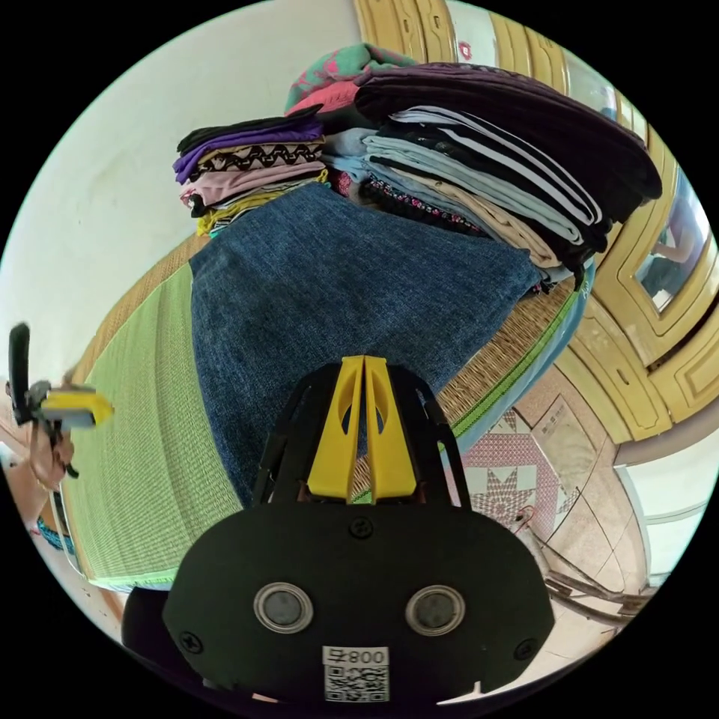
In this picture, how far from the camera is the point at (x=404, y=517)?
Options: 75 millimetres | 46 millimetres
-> 46 millimetres
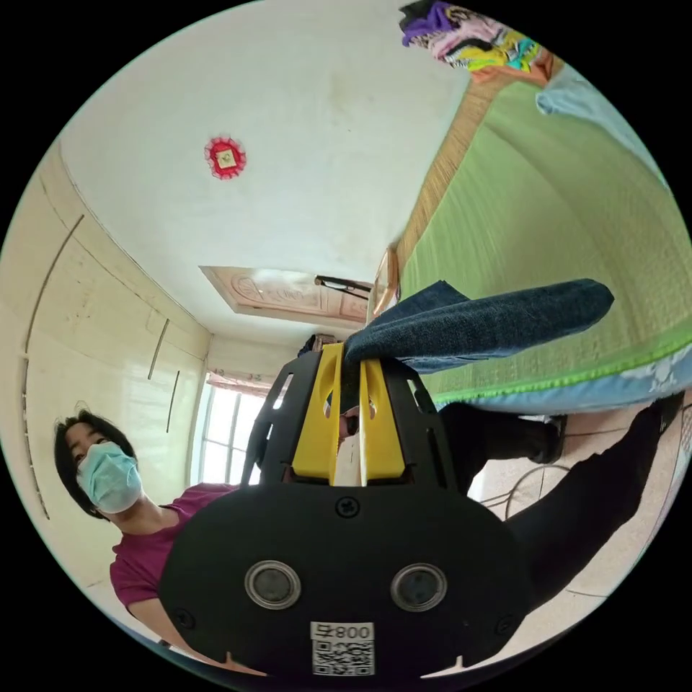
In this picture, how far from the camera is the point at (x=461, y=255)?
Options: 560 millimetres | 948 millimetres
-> 560 millimetres
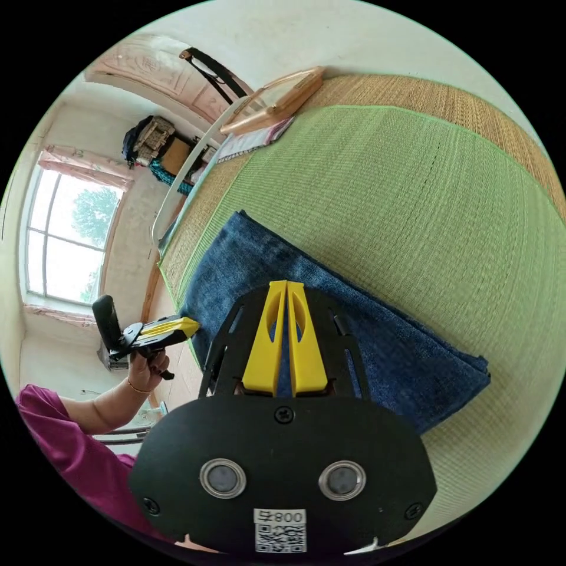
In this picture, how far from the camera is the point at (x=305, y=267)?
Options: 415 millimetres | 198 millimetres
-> 198 millimetres
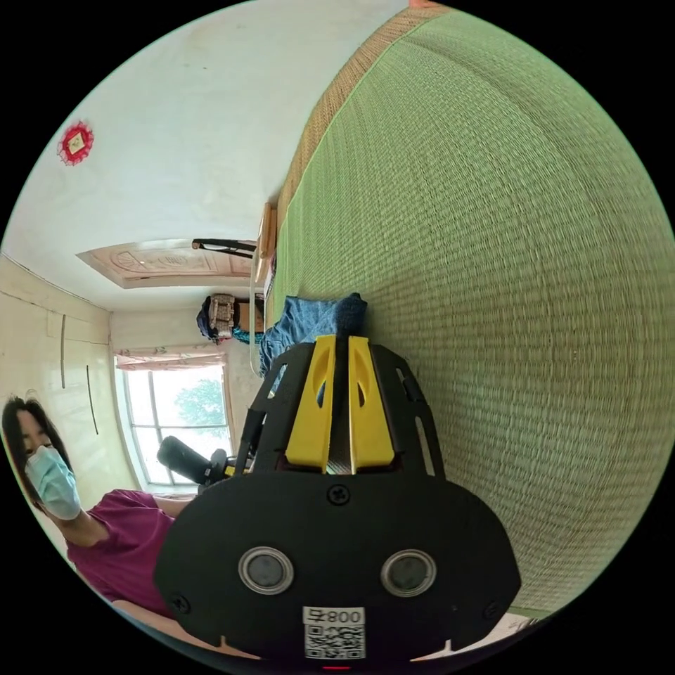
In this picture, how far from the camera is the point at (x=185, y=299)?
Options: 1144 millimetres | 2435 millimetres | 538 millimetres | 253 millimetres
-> 2435 millimetres
